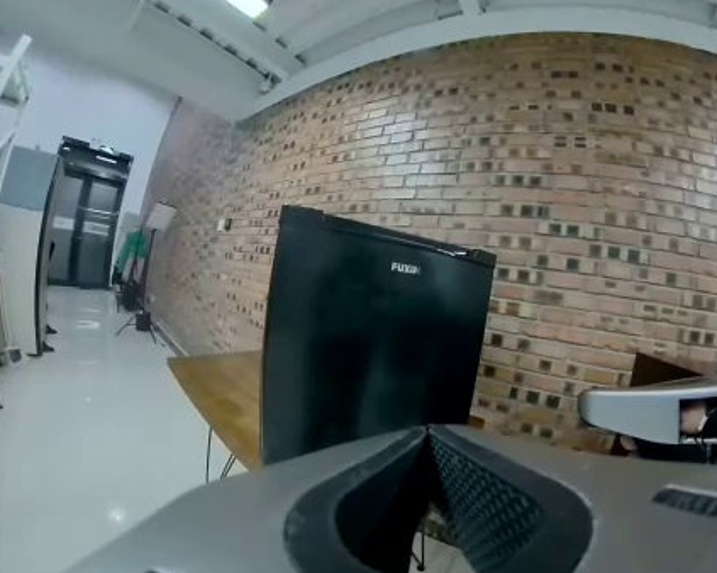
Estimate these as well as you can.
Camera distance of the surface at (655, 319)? 0.479 metres
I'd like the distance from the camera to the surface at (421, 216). 1.042 metres
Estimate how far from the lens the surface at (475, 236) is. 0.893 metres
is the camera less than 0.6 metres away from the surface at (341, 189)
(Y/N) N
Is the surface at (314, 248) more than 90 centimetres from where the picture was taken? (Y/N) N
